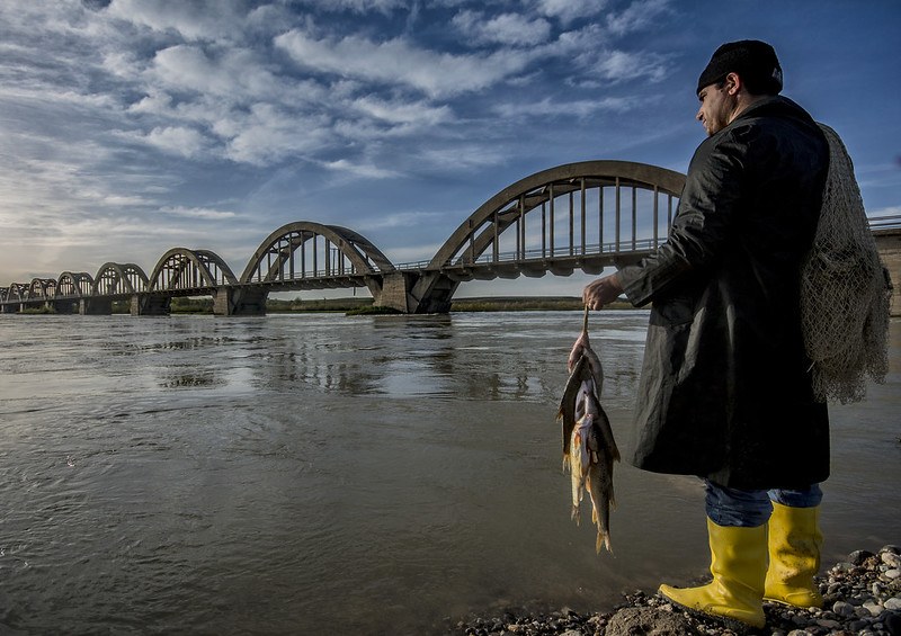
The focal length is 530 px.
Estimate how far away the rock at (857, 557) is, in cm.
217.0
